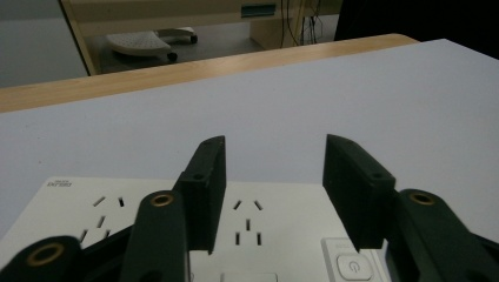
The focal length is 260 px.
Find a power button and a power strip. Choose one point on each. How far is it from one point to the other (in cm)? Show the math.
Power button: at (354, 266), depth ≈ 14.2 cm
Power strip: at (283, 242), depth ≈ 15.0 cm
Difference in the image plane ≈ 4.0 cm
Depth difference = 15.0 - 14.2 = 0.8 cm
Total distance = √(difference in the image plane² + depth difference²) = √(4.0² + 0.8²) = 4.1 cm
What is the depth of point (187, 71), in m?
0.383
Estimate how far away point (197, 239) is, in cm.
7.8
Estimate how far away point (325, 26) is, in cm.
165.9
